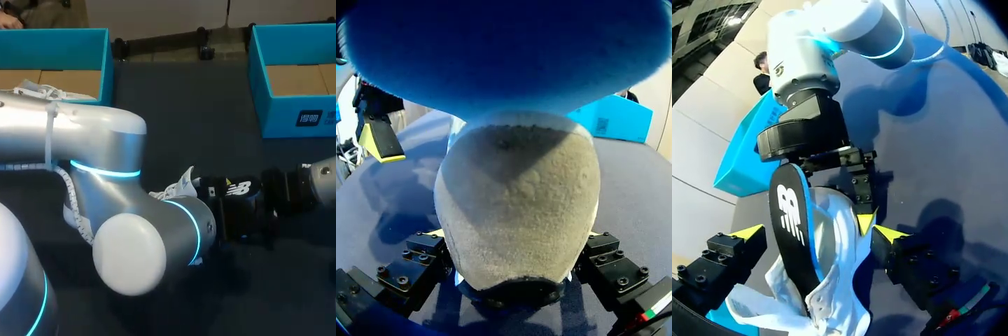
Operator: What's the depth to the shoe located at (839, 280)? I need it in cm. A rough figure will do. Tell me briefly.
Robot: About 12 cm from the camera.
Operator: Point (851, 209) — depth? I need it in cm. A rough figure will do. Tell me briefly.
Robot: Roughly 16 cm.
Operator: whats closer to the camera the black insole located at (789, 216) or point (876, 137)
Tell me briefly.
Robot: That would be the black insole located at (789, 216).
Operator: Estimate the camera's range to point (726, 218). I need it in cm. A rough figure will do. Tell me briefly.
Robot: I'd say 129 cm.
Operator: Work out how far point (845, 215) is from the camera's viewpoint. I need it in cm. A rough figure will do. Tell me briefly.
Robot: Somewhere near 15 cm.
